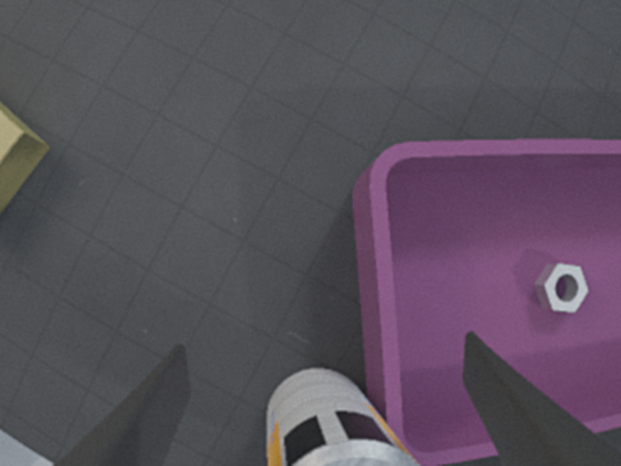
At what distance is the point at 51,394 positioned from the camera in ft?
0.899

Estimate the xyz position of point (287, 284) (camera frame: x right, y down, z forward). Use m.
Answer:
(-0.012, 0.027, 0.289)

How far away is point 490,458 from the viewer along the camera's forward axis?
291mm

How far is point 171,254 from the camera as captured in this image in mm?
285

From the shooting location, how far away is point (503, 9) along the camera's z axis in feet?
1.021

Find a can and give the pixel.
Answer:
(338, 463)

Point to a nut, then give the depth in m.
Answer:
[571, 292], 0.292 m

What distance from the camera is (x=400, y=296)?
0.290m

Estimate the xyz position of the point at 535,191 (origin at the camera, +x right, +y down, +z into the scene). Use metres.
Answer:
(0.131, -0.025, 0.301)

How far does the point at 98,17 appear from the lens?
0.952 ft

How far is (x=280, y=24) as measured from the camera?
29.8 cm

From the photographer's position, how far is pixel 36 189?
28.1 cm

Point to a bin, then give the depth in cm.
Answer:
[498,245], 29.7 cm

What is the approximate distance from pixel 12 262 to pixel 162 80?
0.435 feet
